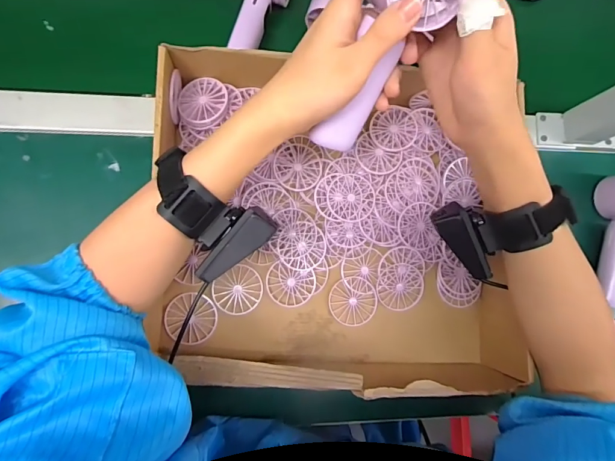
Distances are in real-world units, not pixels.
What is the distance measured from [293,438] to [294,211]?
21.2cm

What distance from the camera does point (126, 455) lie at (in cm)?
21.2

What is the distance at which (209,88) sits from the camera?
38.4cm

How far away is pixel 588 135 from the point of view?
17.09 inches

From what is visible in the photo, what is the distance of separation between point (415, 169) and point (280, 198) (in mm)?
151

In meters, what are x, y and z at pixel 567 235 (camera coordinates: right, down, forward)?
(0.203, 0.004, 0.298)

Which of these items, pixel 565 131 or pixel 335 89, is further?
pixel 565 131

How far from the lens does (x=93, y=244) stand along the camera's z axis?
26.2 cm

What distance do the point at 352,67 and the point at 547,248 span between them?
0.687 feet

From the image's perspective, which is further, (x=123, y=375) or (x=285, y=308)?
(x=285, y=308)

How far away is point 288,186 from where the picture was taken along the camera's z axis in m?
0.40

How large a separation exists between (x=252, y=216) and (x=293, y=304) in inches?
5.35

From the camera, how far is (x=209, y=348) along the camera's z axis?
14.82 inches

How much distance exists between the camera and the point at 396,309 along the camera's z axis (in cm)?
40.6

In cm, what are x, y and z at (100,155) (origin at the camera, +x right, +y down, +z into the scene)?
(-21.4, -7.7, 39.4)

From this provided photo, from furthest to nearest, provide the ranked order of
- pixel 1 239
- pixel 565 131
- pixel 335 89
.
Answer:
pixel 565 131, pixel 1 239, pixel 335 89

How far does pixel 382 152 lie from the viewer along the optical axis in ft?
1.34

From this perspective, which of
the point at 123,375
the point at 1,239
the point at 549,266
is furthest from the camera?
the point at 1,239

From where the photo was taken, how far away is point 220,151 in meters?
0.27

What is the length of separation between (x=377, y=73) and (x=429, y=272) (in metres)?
0.22

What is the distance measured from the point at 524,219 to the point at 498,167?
4.6cm

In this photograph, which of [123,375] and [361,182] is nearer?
[123,375]

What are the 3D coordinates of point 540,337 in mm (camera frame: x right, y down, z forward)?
(196, 91, 323)
